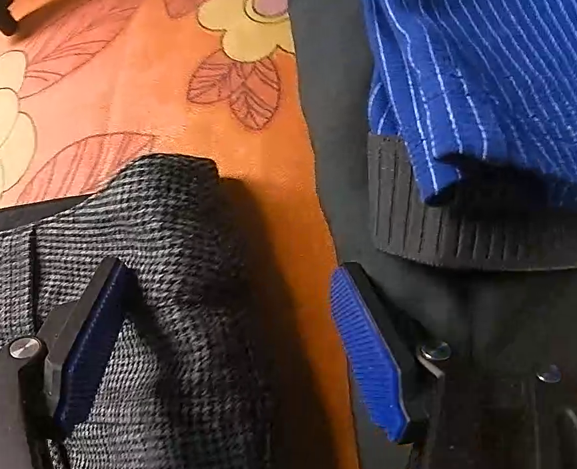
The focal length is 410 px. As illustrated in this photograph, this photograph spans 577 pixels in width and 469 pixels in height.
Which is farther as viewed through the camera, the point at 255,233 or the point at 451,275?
the point at 255,233

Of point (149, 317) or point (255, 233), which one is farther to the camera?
point (255, 233)

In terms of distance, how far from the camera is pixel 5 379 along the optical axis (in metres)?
0.06

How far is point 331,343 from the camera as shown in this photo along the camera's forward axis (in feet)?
0.45

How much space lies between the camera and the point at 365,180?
0.410 feet

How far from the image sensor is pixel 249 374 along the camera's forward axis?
0.12 meters

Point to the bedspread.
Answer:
(103, 63)

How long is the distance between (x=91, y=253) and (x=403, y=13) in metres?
0.12

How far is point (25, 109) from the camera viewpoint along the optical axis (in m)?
0.17

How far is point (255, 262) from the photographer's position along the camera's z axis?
14.5cm

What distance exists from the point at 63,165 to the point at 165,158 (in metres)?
0.07

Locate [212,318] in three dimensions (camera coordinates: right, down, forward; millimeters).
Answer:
(-21, 25, 117)

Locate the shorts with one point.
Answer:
(116,343)

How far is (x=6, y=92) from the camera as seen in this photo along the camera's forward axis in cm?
17.7

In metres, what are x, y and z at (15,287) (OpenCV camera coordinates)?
(-0.108, 0.025, 0.139)

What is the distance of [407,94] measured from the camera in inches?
3.40

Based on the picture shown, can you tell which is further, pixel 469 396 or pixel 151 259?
pixel 151 259

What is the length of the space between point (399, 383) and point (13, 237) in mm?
157

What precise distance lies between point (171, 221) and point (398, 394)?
0.08m
